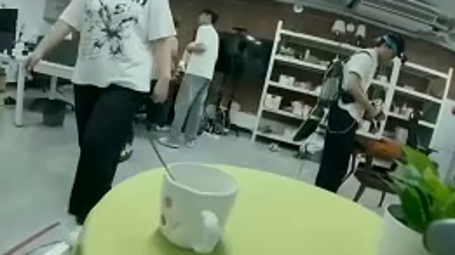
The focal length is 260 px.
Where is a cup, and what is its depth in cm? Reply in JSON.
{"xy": [196, 206], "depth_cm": 30.7}
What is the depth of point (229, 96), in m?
4.553
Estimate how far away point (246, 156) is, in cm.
338.0
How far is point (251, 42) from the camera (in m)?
4.252
